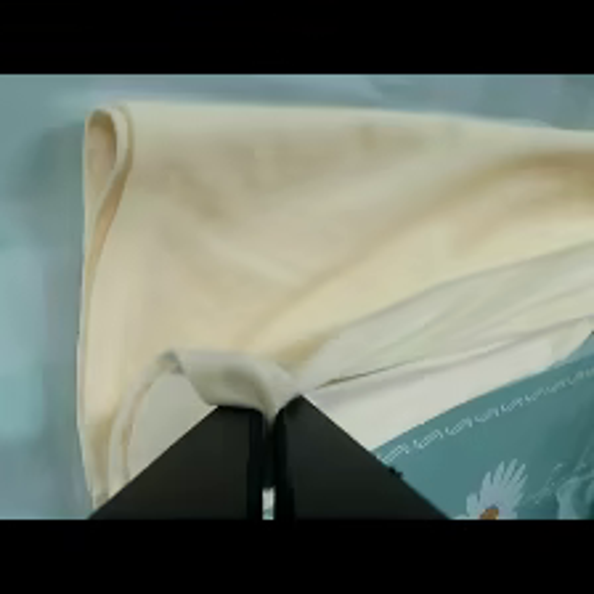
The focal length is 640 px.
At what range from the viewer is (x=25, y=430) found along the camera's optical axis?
0.209 m

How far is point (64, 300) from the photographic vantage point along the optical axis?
7.93 inches

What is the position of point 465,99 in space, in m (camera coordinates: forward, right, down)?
(0.293, 0.087, -0.096)

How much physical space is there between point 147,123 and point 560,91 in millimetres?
249

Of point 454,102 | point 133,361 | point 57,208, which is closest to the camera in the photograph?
point 57,208

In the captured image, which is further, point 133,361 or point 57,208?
point 133,361

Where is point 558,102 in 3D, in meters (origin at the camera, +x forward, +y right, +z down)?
(0.345, 0.153, -0.112)

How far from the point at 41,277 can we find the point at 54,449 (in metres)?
0.064

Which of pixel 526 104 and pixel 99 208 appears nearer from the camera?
pixel 99 208

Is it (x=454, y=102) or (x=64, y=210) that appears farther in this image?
(x=454, y=102)

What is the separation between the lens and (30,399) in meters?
0.206

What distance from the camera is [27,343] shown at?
0.198 metres

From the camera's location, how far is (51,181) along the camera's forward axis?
185 mm

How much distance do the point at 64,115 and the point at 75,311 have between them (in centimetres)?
6.1

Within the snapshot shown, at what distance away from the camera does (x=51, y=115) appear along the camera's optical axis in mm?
177

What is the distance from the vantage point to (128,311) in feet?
0.720

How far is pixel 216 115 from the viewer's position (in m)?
0.212

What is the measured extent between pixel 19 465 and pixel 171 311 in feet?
0.237

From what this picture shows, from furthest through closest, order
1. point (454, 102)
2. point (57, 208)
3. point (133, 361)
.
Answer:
1. point (454, 102)
2. point (133, 361)
3. point (57, 208)

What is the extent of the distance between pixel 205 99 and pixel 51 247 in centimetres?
6.8

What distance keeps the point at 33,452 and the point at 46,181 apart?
9.2 centimetres

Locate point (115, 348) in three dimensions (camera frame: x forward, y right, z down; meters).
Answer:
(0.219, -0.055, 0.014)

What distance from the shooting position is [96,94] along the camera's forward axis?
0.601 feet
